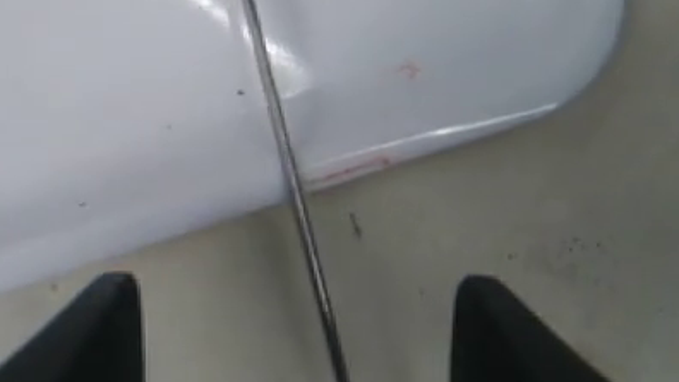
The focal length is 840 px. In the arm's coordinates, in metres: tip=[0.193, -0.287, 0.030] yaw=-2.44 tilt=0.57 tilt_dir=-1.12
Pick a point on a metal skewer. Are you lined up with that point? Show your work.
Metal skewer: at (299, 201)
Going straight down, the gripper lands at: (271, 319)
Gap right in the picture ≈ 0.005 m
Gap up in the picture ≈ 0.022 m
Picture right, in the arm's axes = (cos(yaw), sin(yaw)) = (cos(-2.44), sin(-2.44)) = (-0.764, -0.645)
Picture up, in the arm's axes = (-sin(yaw), cos(yaw)) = (0.645, -0.764)
Move = gap right * picture right + gap up * picture up = 0.005 * (-0.764, -0.645) + 0.022 * (0.645, -0.764) = (0.010, -0.020) m
Goal = tip + move = (0.193, -0.287) + (0.010, -0.020) = (0.203, -0.307) m
Distance to move = sqrt(0.010^2 + (-0.020)^2) = 0.022 m
Lined up (within 0.02 m)? 0.022 >= 0.02, so no
